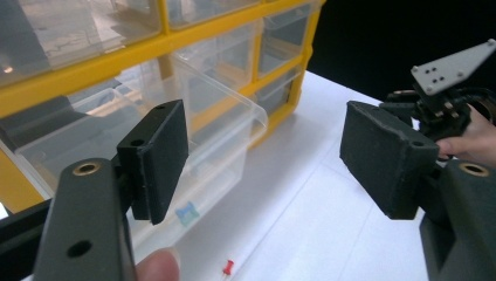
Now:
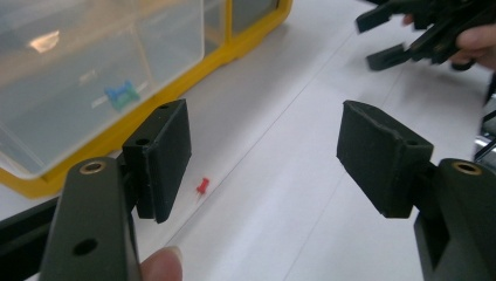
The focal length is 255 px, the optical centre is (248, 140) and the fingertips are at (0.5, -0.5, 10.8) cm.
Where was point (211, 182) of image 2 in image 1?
[235, 263]
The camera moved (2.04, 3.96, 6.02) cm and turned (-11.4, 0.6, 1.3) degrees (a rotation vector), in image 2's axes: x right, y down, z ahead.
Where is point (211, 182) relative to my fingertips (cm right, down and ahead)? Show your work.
Same point in image 1: (235, 263)
Lens distortion: small
With the camera's turn undone = (235, 263) rotated by (11.4, -0.6, -1.3) degrees = (235, 206)
Disparity in x = 235 - 211 = 24 px
Pixels from centre = 235 - 248 = -13 px
Depth = (focal length * move right - pixels from centre * move ahead) / disparity = (255 * 2.04 - (-13) * 6.02) / 24 = (520.2 - (-78.26)) / 24 = 598.46 / 24 = 24.9 cm
Right of the camera = (x - centre x) * depth / focal length = (211 - 248) * 24.9 / 255 = -3.6 cm
Down from the camera = (y - centre y) * depth / focal length = (182 - 140) * 24.9 / 255 = 4.1 cm
From the fingertips = (right, down, depth) - fingertips = (-3.6, 4.1, 24.9) - (0.5, -0.5, 10.8) = (-4.1, 4.6, 14.1) cm
Would the fingertips close on that exact spot? no
